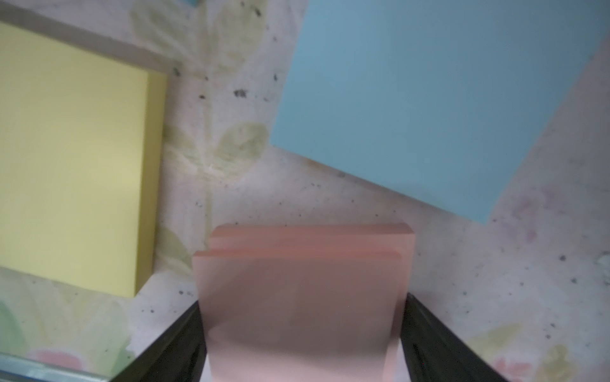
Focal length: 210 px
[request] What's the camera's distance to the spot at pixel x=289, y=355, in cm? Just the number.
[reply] 8.5
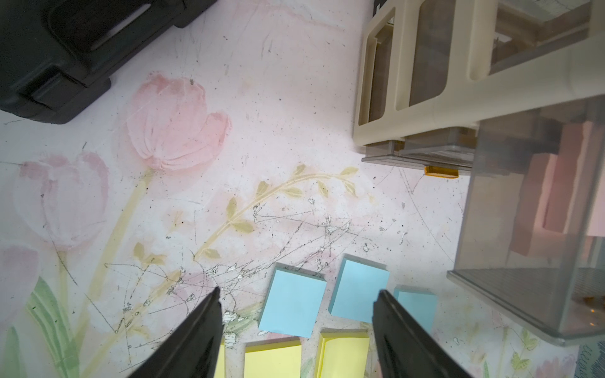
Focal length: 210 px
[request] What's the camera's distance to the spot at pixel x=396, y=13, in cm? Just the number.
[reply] 22.8
